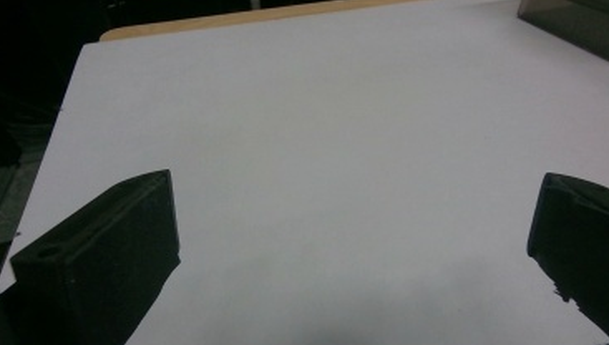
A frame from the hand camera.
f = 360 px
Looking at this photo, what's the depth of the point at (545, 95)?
27.3 cm
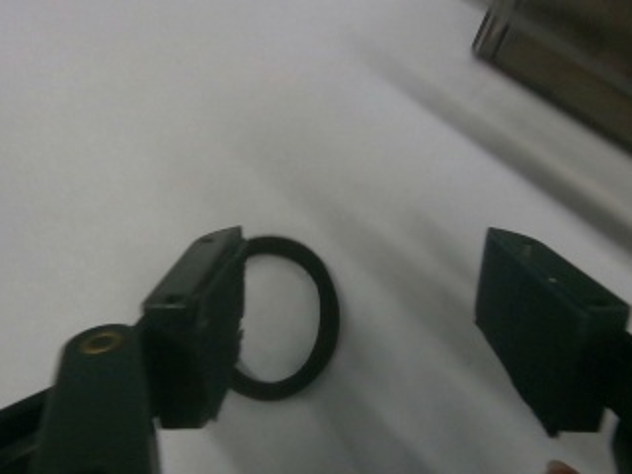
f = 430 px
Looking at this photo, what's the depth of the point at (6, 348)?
13.0 cm
